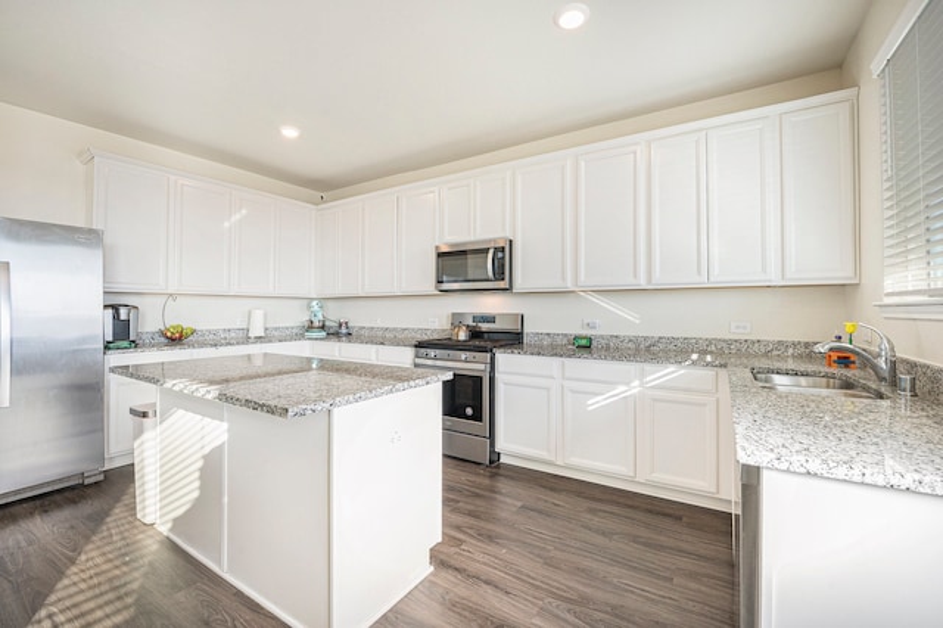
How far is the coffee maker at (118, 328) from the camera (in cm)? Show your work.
Opposite edges: (120, 303), (120, 348)
Physical size ~ 35.6 cm
Apparent size = 348 - 303 = 45 px
Focal length ~ 410 px
Depth = focal length * physical size / apparent size = 410 * 35.6 / 45 = 324.4 cm
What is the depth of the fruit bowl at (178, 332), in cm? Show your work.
Opposite edges: (160, 332), (195, 330)
Physical size ~ 31.4 cm
Apparent size = sqrt((195 - 160)**2 + (332 - 330)**2) = 35 px
Depth = focal length * physical size / apparent size = 410 * 31.4 / 35 = 367.8 cm
